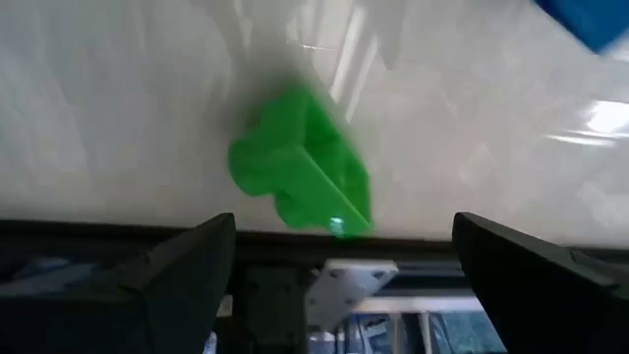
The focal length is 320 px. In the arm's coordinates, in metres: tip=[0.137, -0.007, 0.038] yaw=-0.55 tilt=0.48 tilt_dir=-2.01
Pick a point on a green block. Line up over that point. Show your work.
Green block: at (303, 175)
Spot straight below the gripper: (339, 199)
Gap right in the image ~ -0.014 m
Gap up in the image ~ 0.013 m
Image right, in the arm's axes = (cos(yaw), sin(yaw)) = (cos(-0.55), sin(-0.55)) = (0.853, -0.523)
Image up, in the arm's axes = (-sin(yaw), cos(yaw)) = (0.523, 0.853)
Move = gap right * image right + gap up * image up = -0.014 * (0.853, -0.523) + 0.013 * (0.523, 0.853) = (-0.005, 0.018) m
Target = tip + move = (0.137, -0.007) + (-0.005, 0.018) = (0.132, 0.011) m
Length of the move = sqrt((-0.005)**2 + 0.018**2) = 0.019 m
Lined up already (within 0.02 m)? 0.019 < 0.02, so yes
